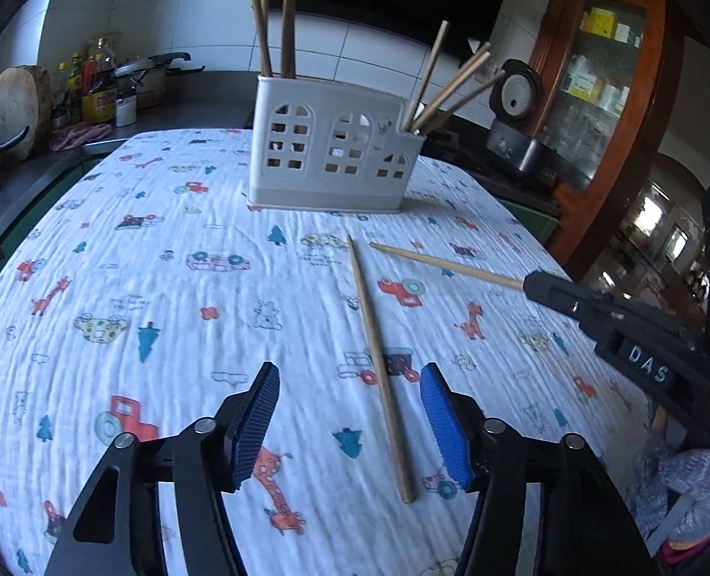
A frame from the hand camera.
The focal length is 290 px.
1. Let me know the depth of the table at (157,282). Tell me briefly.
19.3cm, roughly.
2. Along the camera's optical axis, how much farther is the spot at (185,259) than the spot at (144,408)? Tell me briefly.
The spot at (185,259) sits 9.4cm further back.
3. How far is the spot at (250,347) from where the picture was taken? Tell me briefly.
The spot at (250,347) sits about 17.8cm away.
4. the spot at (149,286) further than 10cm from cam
yes
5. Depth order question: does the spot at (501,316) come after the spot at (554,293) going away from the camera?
yes
